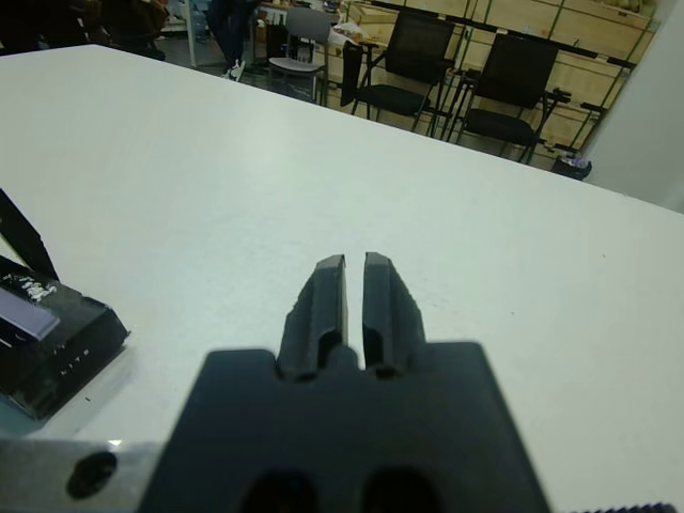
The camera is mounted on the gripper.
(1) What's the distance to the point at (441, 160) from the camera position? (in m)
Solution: I'd estimate 0.483 metres.
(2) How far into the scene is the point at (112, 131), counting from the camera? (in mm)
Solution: Its depth is about 378 millimetres.
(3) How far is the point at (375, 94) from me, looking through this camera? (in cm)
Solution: Close to 223.5 centimetres.
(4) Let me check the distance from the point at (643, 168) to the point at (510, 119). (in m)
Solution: 0.886 metres or so.
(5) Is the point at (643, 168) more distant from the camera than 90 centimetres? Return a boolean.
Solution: True
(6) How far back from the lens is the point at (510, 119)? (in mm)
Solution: 2199 millimetres.
